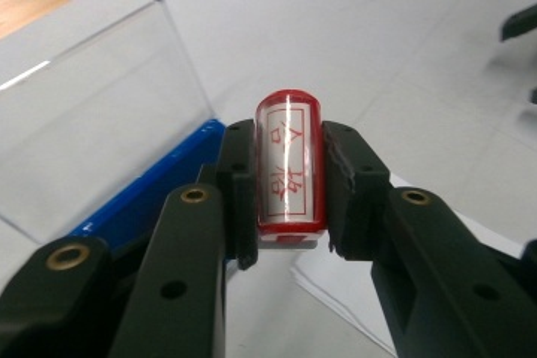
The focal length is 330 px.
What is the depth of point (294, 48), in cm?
29.7
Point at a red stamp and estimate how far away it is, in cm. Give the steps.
Location: (290, 166)
Edge pixels: (287, 90), (292, 240)
Apparent span = √((292 - 287)² + (240 - 90)²) = 150 px
Physical span ≈ 4.8 cm
Depth = focal length × physical span / apparent span = 330 × 4.8 / 150 = 10.6 cm
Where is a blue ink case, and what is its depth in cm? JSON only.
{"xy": [152, 182], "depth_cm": 21.1}
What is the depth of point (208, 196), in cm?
8.0
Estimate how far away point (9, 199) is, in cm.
18.8
